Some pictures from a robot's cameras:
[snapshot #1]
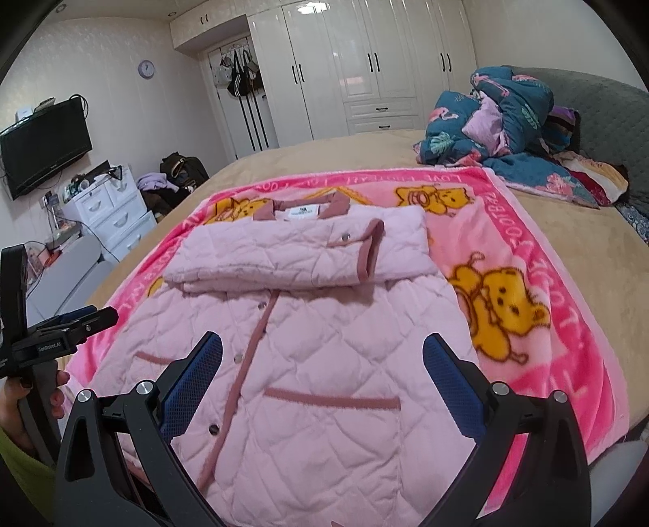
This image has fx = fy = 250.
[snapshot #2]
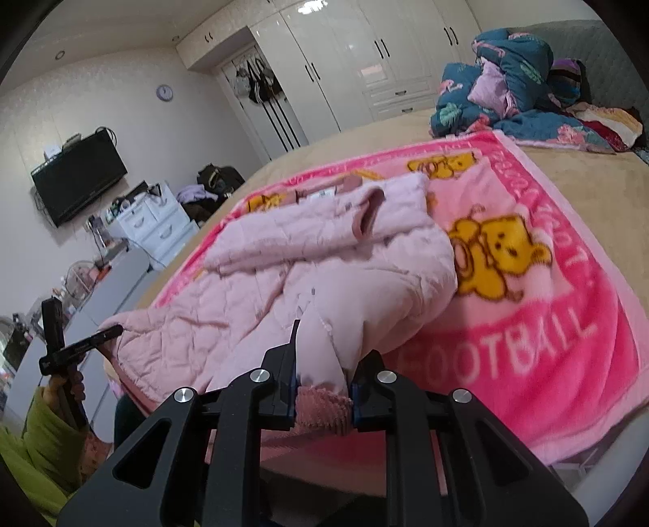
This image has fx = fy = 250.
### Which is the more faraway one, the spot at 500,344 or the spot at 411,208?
the spot at 411,208

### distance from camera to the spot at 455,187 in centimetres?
46.1 centimetres

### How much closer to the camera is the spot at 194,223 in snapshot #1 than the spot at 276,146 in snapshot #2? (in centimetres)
258.2 centimetres

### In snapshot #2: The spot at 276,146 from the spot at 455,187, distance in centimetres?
339.6 centimetres

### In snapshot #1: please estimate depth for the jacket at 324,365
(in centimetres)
25.7 centimetres

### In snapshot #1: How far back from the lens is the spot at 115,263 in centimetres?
114.9 centimetres

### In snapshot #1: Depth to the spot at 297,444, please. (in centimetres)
18.4 centimetres

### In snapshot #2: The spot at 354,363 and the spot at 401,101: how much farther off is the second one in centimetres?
204.0 centimetres

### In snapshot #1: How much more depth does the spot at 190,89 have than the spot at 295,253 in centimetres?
183.7 centimetres

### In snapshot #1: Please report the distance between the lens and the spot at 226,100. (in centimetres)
266.6 centimetres

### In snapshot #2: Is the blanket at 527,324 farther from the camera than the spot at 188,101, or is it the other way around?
the spot at 188,101

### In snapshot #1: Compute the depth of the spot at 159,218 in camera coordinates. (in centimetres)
154.8 centimetres

